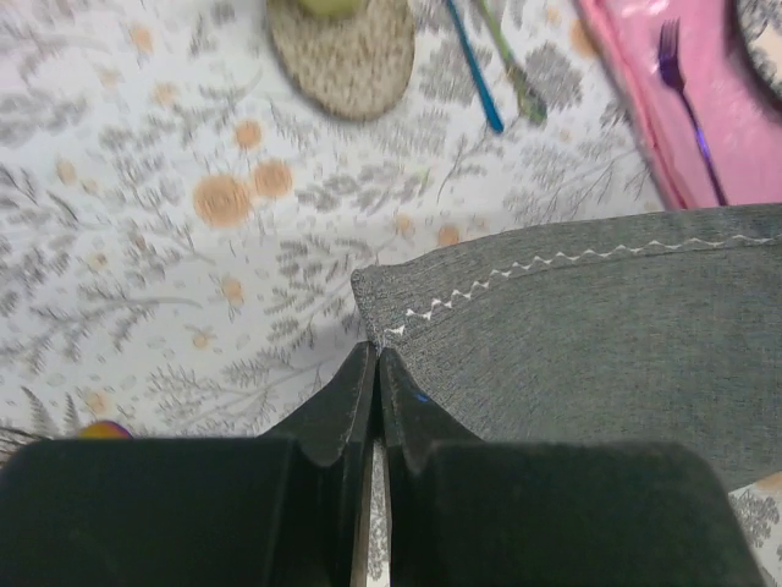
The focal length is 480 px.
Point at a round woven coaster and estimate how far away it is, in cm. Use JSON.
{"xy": [351, 64], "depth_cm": 37.8}
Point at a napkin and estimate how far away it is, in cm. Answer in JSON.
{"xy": [739, 121], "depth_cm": 44.7}
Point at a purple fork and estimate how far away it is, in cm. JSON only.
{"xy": [668, 33], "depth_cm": 44.1}
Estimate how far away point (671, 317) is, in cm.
33.2
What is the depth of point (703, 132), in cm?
43.9
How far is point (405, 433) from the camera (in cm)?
8.0
